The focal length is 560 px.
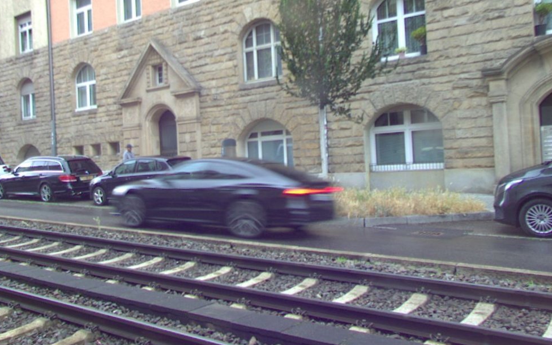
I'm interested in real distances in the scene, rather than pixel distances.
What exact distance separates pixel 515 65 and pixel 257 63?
798cm

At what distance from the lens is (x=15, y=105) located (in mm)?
26638

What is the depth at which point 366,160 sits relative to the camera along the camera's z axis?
17.0m

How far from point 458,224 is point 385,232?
1.69 meters

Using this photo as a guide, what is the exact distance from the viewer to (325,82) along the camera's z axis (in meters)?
13.7

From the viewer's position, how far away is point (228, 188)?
33.3ft

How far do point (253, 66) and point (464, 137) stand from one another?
7.30 m

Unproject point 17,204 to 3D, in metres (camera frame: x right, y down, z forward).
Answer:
(-8.82, 1.07, 18.35)

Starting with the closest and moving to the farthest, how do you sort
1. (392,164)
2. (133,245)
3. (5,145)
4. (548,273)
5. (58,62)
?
(133,245) < (548,273) < (392,164) < (58,62) < (5,145)

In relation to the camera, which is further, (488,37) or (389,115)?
(389,115)

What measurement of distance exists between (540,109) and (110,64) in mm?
15707

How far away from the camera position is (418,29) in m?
15.9

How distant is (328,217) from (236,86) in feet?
35.9

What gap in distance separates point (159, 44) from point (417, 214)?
504 inches

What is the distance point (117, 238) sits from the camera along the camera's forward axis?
9.89m

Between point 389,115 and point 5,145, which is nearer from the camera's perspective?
point 389,115

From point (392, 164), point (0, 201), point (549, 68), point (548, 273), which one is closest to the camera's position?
point (548, 273)

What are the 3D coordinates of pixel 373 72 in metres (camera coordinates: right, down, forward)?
(2.19, -2.24, 13.43)

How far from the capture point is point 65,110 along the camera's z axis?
964 inches

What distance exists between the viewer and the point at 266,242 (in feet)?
30.9

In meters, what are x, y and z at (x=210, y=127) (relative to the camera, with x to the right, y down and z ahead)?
(-2.37, -1.58, 19.99)

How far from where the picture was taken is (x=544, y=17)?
1441 cm

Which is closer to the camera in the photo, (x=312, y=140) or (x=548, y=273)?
(x=548, y=273)
